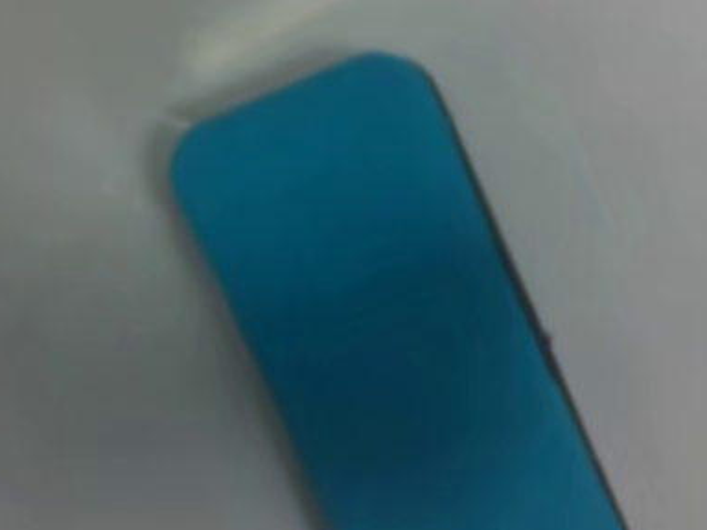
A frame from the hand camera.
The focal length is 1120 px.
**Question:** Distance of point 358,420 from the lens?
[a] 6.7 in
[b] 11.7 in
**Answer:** a

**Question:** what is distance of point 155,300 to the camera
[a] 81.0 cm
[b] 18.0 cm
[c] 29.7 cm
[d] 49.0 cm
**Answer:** b

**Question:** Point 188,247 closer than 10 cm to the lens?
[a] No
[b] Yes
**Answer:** a

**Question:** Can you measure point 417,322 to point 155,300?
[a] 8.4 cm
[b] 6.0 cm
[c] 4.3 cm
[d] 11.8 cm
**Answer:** c

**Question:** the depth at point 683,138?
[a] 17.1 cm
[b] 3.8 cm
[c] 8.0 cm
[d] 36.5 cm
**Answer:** a

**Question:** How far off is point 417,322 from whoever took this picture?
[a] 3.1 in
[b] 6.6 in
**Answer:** b

